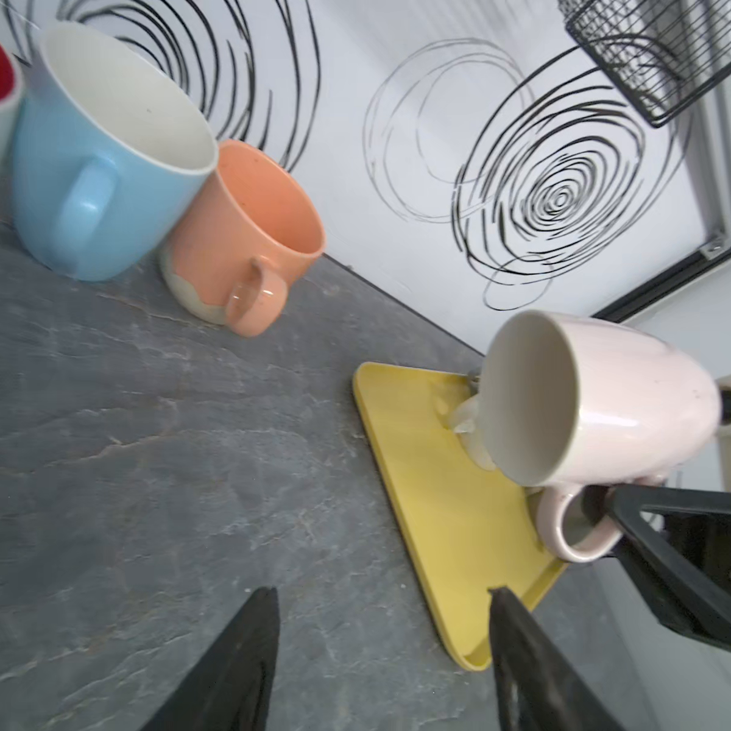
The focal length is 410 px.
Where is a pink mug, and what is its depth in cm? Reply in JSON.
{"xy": [601, 407], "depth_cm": 17.7}
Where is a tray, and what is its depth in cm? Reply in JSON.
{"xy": [463, 513], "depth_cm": 43.8}
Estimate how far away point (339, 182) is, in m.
0.478
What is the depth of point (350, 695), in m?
0.249
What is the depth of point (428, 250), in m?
0.587
